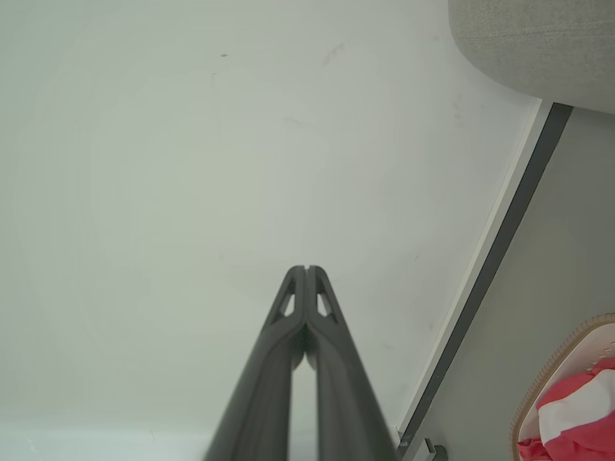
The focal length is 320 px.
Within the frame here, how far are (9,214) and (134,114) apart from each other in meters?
0.318

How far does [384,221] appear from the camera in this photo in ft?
2.048

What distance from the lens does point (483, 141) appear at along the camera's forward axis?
0.564m

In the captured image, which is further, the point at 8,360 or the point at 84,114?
the point at 8,360

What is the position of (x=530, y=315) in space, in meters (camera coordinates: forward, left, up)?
(0.589, -0.437, -0.167)

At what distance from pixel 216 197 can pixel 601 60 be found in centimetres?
52.6

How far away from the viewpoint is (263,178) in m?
0.570

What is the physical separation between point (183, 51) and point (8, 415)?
1.105 meters

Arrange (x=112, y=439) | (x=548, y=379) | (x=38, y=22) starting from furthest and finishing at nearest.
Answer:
(x=112, y=439) → (x=38, y=22) → (x=548, y=379)

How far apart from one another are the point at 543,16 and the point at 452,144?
35.7cm

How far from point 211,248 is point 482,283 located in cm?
60.7

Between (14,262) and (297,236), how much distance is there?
0.571m

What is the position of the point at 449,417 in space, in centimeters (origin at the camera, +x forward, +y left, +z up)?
(81.1, -39.1, -51.5)

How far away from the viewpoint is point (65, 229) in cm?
58.8

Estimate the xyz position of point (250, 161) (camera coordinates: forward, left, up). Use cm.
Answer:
(55.4, 10.0, 11.9)

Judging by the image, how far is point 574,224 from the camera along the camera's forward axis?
517 mm

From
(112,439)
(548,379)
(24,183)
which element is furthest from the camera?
(112,439)

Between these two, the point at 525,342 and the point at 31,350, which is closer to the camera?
the point at 525,342

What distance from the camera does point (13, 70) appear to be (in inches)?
18.27

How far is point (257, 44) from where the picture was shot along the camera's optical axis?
0.476 meters

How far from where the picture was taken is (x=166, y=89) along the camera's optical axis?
0.496 meters

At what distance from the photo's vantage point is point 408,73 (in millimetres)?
506

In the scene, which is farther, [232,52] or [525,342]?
[525,342]
